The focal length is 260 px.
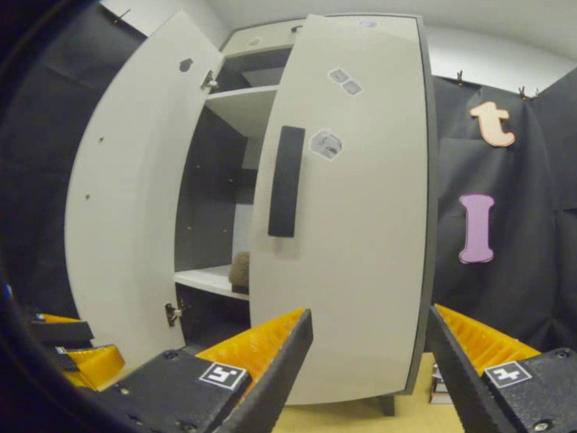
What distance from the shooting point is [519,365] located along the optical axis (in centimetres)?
4.4

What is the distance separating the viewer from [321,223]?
1.127ft

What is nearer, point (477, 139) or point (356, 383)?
point (356, 383)

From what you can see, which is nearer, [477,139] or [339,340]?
[339,340]

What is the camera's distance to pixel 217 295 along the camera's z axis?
65.0 cm

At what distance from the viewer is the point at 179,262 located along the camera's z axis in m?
0.52

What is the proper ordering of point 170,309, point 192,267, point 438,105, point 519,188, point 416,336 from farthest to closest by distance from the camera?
point 438,105 > point 519,188 > point 192,267 > point 170,309 > point 416,336

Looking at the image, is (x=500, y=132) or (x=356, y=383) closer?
(x=356, y=383)

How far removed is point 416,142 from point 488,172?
2.190 ft

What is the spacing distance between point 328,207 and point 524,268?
887 mm

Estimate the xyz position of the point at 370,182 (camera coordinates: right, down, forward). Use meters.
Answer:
(0.116, -0.055, 0.340)

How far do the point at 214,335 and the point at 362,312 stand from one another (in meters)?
0.43

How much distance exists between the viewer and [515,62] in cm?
71.1

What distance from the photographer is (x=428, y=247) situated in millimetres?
316

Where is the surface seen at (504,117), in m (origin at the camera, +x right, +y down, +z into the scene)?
(0.903, -0.520, 0.706)

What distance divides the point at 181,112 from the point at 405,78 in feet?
1.48

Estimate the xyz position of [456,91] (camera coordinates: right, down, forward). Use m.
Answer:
(0.727, -0.686, 0.833)

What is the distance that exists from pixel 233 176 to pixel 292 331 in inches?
25.61

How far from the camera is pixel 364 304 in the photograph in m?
0.32

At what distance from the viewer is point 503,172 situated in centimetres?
68.1

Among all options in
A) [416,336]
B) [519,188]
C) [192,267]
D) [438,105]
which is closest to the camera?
[416,336]

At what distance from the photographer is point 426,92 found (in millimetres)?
340

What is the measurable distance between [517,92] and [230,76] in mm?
1333
